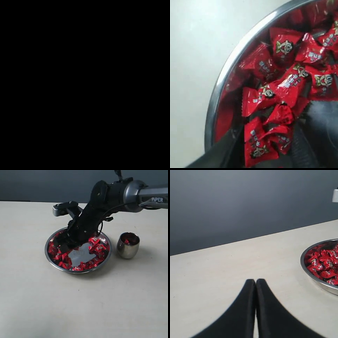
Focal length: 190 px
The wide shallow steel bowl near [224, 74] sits 0.073 metres from the gripper's fingertips.
